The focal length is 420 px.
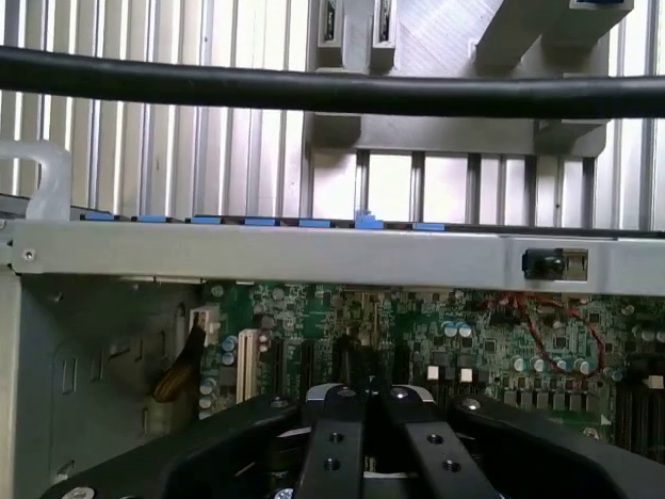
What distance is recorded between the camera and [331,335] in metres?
0.28

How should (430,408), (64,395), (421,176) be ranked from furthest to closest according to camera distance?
1. (421,176)
2. (64,395)
3. (430,408)

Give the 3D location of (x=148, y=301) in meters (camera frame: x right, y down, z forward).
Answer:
(-0.100, 0.028, 0.228)

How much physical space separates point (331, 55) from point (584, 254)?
8.55 inches

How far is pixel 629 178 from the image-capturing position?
29.4 cm

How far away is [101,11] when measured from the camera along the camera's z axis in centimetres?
31.1

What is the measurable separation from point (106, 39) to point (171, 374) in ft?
0.84

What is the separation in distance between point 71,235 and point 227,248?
0.05 meters

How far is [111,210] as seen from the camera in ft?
1.01

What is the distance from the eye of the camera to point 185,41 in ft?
1.01

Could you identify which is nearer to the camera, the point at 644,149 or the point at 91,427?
the point at 91,427

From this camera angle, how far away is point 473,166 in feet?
0.98

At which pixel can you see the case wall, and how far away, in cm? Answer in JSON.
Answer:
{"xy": [268, 256], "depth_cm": 13.0}

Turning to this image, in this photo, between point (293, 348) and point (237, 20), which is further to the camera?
point (237, 20)

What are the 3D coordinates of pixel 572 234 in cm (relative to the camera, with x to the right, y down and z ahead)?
(15.8, -1.0, 27.4)

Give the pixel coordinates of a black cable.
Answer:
[333, 90]

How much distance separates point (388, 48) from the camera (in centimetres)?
27.2

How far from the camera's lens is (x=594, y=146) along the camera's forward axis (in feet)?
0.95

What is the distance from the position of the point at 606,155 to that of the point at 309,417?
294 millimetres
